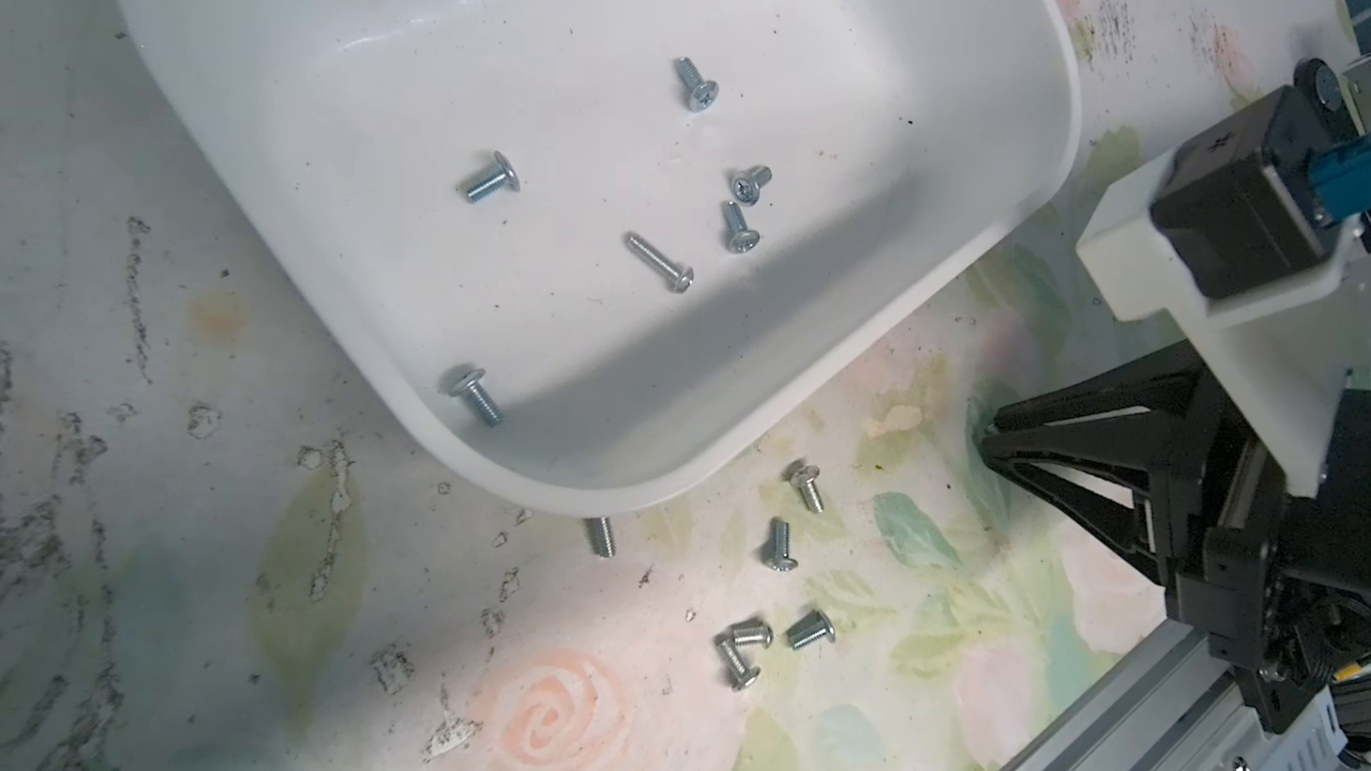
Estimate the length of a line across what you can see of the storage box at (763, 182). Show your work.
Real size ≈ 23.1 cm
Endpoints: (223, 182), (1063, 182)
Size in the image = 1063 − 223 = 840 px
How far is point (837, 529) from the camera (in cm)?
24.2
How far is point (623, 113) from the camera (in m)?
0.22
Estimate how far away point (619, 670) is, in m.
0.20
